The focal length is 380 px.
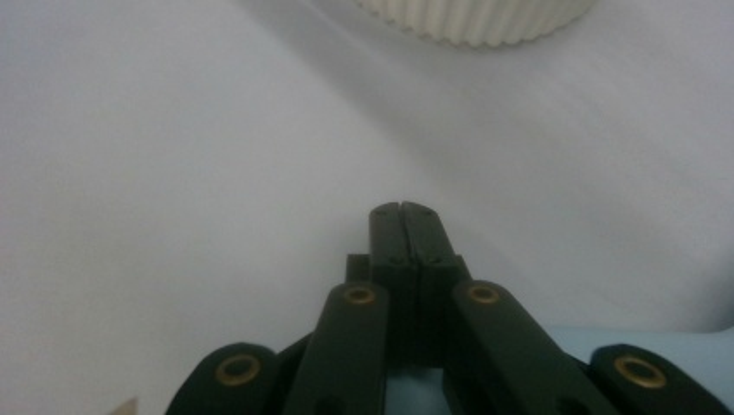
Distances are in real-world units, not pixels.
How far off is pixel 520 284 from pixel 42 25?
0.207m

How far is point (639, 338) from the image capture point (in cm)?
11.3

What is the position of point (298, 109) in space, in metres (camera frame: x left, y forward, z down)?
(0.025, 0.140, -0.036)

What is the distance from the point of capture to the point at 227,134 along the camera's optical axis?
13.5 centimetres

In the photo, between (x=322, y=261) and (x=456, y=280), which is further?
(x=322, y=261)

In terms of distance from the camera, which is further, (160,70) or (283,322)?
(160,70)

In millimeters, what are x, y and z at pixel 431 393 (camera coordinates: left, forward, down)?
(-14, 81, 40)

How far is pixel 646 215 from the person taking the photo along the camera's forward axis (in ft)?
0.419

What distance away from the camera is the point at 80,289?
115 millimetres

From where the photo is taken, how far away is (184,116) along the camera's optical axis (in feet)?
0.451

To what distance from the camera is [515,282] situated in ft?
0.390

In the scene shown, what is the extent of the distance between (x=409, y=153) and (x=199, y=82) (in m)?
0.084

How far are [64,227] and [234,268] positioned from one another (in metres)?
0.059

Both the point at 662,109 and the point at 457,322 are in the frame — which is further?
the point at 662,109

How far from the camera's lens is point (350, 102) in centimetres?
14.1

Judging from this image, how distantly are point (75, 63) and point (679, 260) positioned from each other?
0.229 meters

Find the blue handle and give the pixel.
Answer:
(561, 341)

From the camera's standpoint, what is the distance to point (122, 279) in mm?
117
